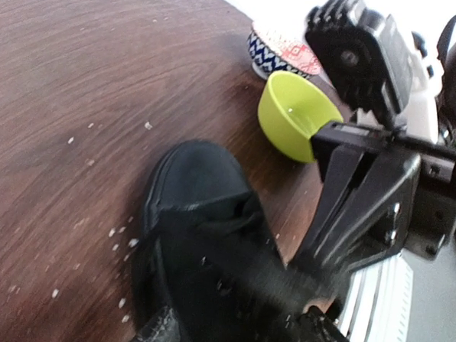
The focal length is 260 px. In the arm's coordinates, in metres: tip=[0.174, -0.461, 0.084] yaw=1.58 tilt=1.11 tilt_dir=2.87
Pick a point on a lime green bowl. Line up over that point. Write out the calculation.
Lime green bowl: at (294, 109)
Where the gripper would land: (205, 324)
Offset right in the image ≈ 0.101 m
Offset up in the image ≈ 0.242 m
Image right, in the arm's axes = (cos(yaw), sin(yaw)) = (cos(1.58), sin(1.58)) = (-0.009, 1.000)
Image up, in the arm's axes = (-sin(yaw), cos(yaw)) = (-1.000, -0.009)
Move = offset right * image right + offset up * image up = 0.101 * (-0.009, 1.000) + 0.242 * (-1.000, -0.009) = (-0.243, 0.099) m
Target = tip + move = (0.174, -0.461) + (-0.243, 0.099) = (-0.069, -0.362) m
Distance to move = sqrt((-0.243)^2 + 0.099^2) = 0.262 m
Lined up already (within 0.02 m)? 0.262 >= 0.02, so no
